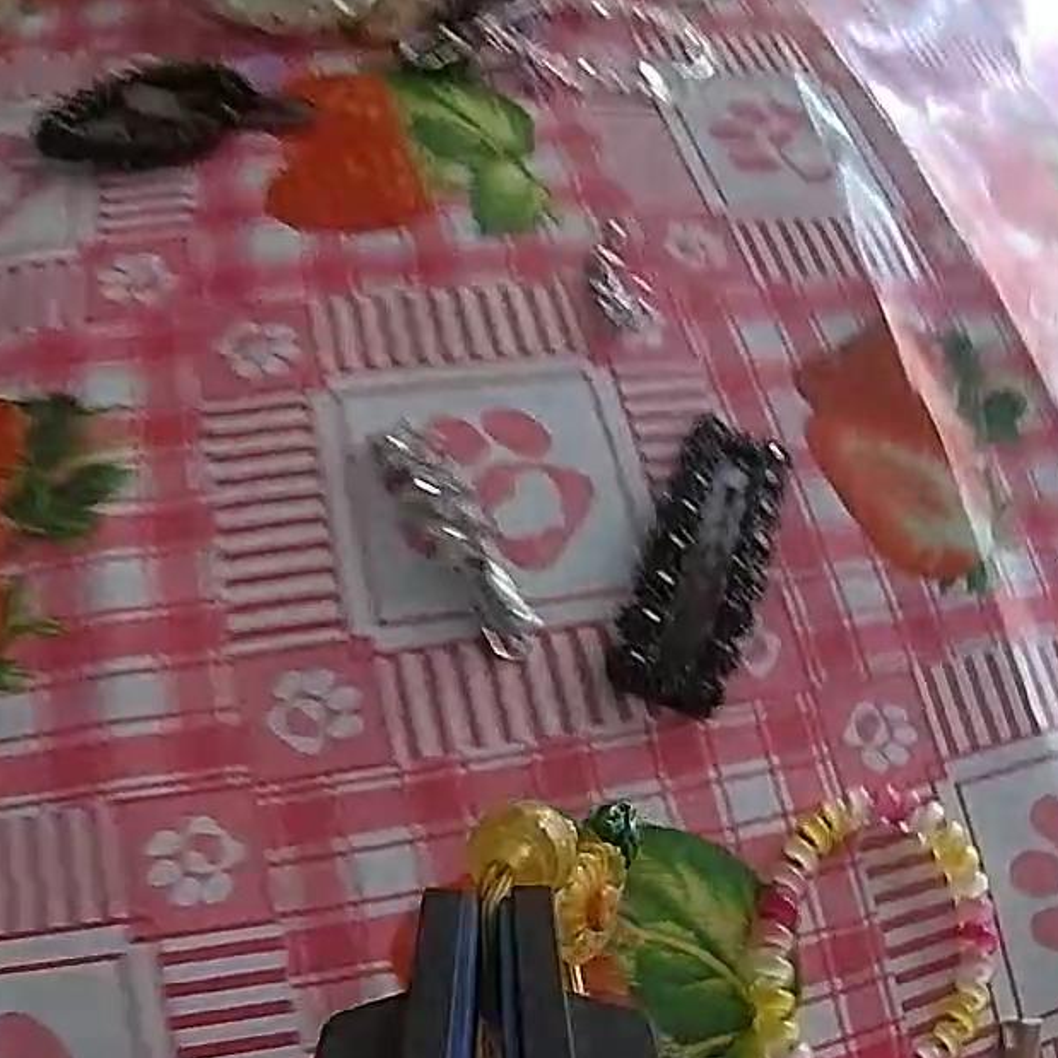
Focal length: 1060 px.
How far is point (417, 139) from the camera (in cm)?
28.9
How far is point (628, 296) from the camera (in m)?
0.275
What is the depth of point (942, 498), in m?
0.269
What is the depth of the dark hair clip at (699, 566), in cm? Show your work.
True size ~ 2.9 cm
Edges: (645, 547), (762, 589)
Size in pixels = sqrt((762 - 645)**2 + (589 - 547)**2) = 124 px
Depth = focal length * true size / size in pixels = 1060 * 2.9 / 124 = 24.8 cm
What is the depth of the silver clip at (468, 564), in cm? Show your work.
True size ~ 6.1 cm
Edges: (390, 429), (522, 655)
Size in pixels = sqrt((522 - 390)**2 + (655 - 429)**2) = 262 px
Depth = focal length * true size / size in pixels = 1060 * 6.1 / 262 = 24.7 cm
